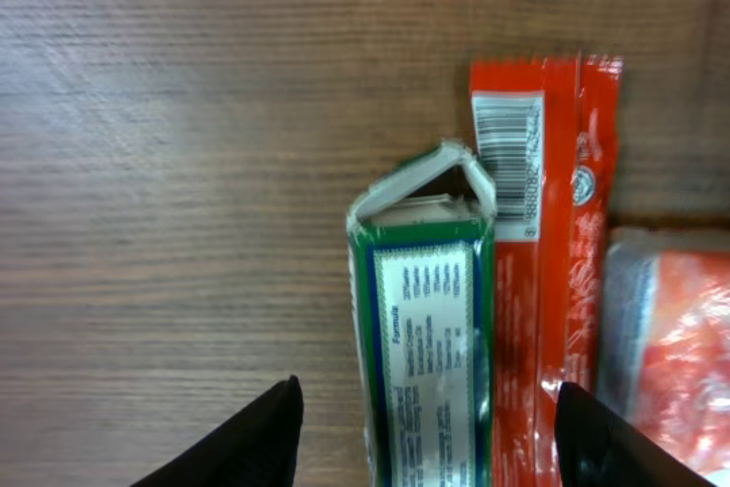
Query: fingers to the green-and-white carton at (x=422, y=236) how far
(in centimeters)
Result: roughly 3.8 cm
